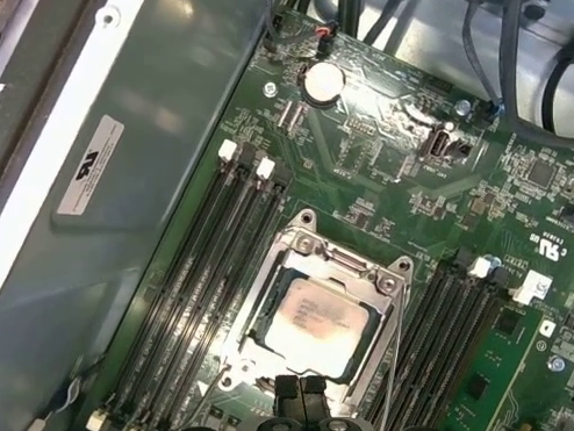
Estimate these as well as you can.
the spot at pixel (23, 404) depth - 7 inches
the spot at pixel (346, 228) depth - 9 inches
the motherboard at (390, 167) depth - 9 inches
